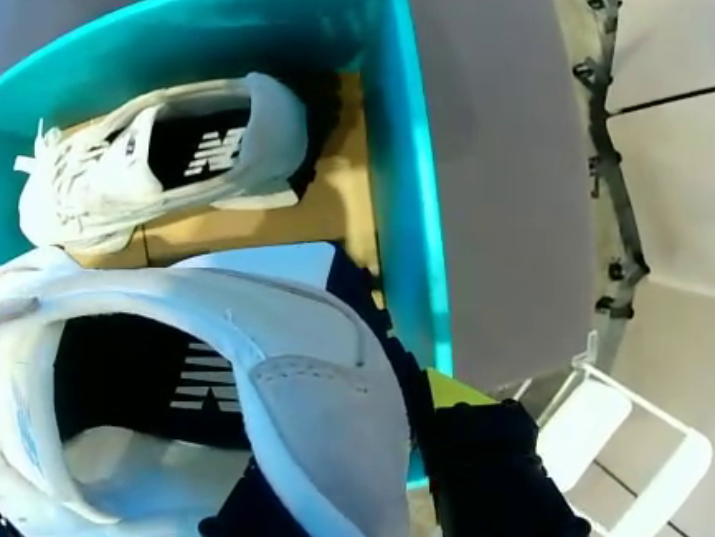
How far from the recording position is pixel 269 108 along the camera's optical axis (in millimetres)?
161

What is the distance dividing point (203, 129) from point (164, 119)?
0.034m

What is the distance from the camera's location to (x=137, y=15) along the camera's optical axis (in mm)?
127

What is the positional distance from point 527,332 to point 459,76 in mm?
268

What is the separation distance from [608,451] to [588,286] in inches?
48.50

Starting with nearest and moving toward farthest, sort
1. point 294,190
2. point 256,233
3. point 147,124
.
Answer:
1. point 147,124
2. point 294,190
3. point 256,233

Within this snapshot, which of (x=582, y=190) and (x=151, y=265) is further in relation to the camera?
(x=582, y=190)

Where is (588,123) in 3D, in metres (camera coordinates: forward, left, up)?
(1.071, -0.907, 0.565)

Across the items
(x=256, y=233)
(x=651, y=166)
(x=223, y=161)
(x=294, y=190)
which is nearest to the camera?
(x=223, y=161)

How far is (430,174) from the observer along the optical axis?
0.504 ft

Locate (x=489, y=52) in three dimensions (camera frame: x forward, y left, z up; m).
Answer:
(0.279, -0.127, 0.214)

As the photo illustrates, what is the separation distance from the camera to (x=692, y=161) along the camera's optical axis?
2.116 ft

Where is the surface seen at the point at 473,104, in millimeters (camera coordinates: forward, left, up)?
(287, -106, 152)

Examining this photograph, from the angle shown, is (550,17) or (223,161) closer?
(223,161)

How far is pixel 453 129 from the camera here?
0.951 feet

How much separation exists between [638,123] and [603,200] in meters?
0.394

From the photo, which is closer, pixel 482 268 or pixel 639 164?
pixel 482 268

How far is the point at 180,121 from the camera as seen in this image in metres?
0.223

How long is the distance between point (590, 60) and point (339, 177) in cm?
135.8

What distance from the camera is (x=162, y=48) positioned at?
17.1 centimetres

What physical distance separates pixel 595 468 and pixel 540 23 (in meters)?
1.552

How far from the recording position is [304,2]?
154 millimetres

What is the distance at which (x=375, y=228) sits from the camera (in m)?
0.291
